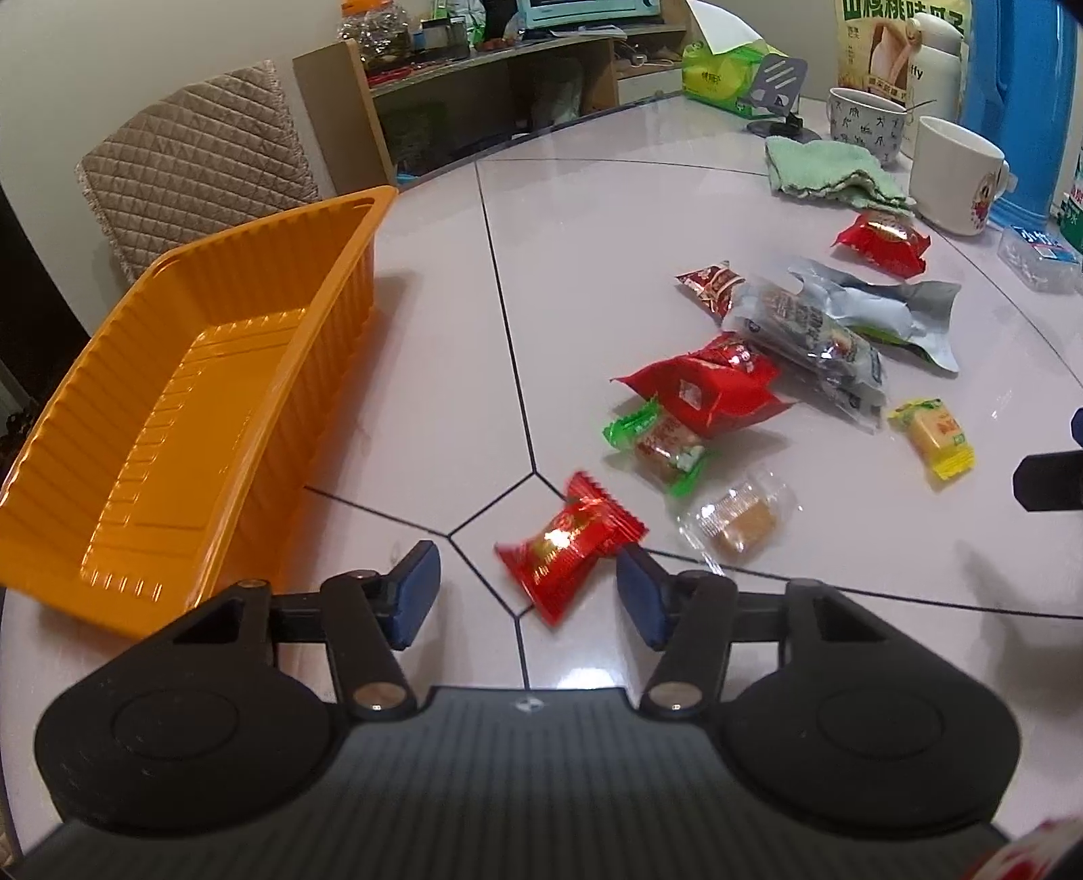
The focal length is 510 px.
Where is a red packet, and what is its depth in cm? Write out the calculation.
Position in the image: (592, 526)
Endpoints: (523, 588), (612, 498)
Apparent size = √((612 - 523)² + (588 - 498)²) = 127 px
Real size ≈ 4.4 cm
Depth = focal length × real size / apparent size = 510 × 4.4 / 127 = 17.7 cm
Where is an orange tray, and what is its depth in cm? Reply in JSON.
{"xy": [156, 484], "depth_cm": 23.2}
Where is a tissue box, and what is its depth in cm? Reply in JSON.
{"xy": [712, 78], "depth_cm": 49.0}
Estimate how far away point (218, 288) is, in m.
0.308
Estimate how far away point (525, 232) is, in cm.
34.0
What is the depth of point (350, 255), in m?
0.221
